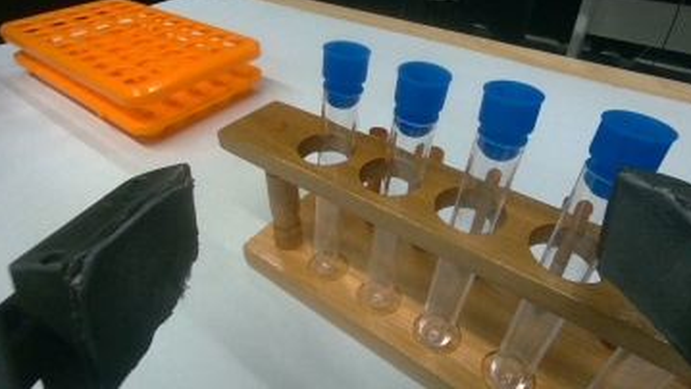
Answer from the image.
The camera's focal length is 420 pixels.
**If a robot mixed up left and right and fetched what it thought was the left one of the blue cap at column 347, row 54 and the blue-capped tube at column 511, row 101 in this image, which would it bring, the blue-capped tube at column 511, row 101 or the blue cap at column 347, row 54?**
The blue-capped tube

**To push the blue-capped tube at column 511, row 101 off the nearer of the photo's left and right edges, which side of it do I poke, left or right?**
Left

